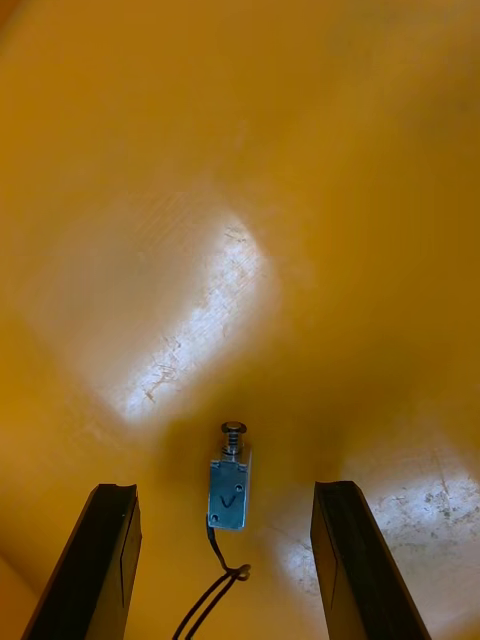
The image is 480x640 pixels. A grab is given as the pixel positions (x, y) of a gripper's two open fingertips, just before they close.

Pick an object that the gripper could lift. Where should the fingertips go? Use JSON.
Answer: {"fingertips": [[182, 458], [290, 470]]}

